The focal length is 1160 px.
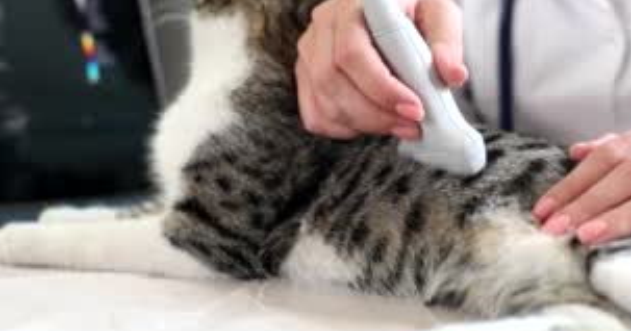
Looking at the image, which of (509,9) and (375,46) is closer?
(375,46)

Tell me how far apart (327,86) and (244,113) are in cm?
21

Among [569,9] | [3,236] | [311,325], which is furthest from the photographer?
[569,9]

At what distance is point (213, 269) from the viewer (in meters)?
0.88

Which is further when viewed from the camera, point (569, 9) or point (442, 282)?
point (569, 9)

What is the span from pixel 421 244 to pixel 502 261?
8cm

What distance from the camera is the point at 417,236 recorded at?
86 centimetres

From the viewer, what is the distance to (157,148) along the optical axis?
3.54 feet

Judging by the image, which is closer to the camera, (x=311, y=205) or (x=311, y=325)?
(x=311, y=325)

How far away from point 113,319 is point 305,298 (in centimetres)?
14

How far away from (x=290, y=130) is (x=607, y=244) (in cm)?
35

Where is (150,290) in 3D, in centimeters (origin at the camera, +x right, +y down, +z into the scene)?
(-11, 9, 81)

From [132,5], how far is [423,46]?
505 mm

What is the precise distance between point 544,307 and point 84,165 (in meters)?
0.55

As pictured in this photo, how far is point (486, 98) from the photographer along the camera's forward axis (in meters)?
1.12

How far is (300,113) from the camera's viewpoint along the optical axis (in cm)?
94

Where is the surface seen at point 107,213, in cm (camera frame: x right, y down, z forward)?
(-19, 4, 104)

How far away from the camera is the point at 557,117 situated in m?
1.08

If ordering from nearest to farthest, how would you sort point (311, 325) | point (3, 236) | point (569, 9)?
point (311, 325)
point (3, 236)
point (569, 9)

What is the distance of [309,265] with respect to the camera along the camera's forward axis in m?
0.88

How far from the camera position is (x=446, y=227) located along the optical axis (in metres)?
0.85

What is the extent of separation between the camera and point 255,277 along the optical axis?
88cm

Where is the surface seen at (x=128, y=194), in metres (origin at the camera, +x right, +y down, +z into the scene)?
(-0.19, 0.03, 1.15)
